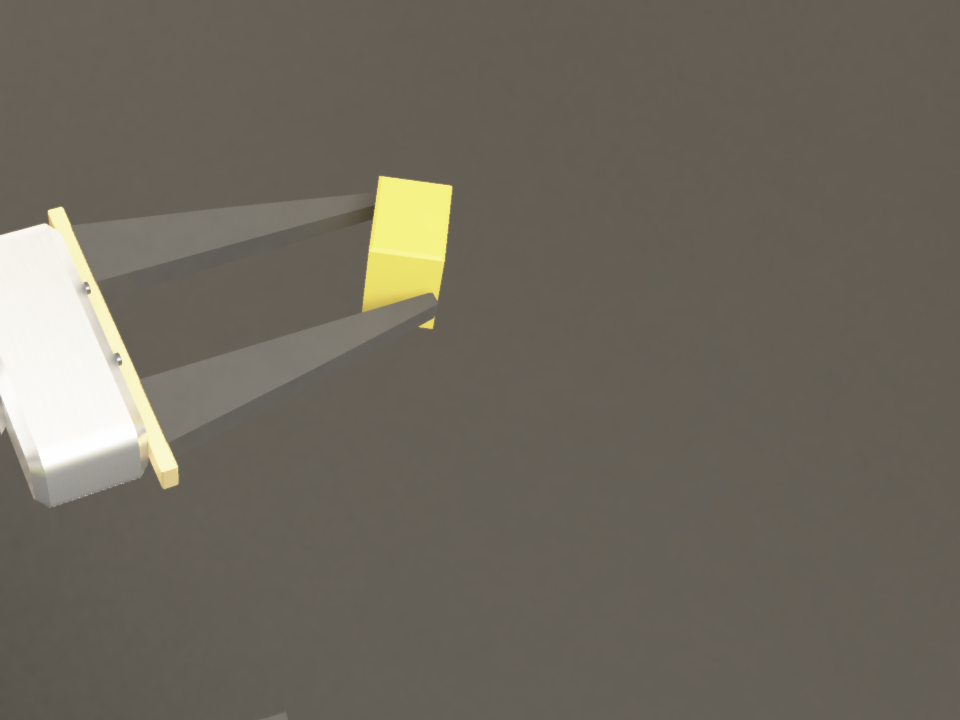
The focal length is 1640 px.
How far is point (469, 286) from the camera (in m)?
2.21
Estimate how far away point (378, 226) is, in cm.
61.9
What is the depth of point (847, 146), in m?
2.45
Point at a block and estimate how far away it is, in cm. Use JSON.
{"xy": [406, 242], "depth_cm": 61.7}
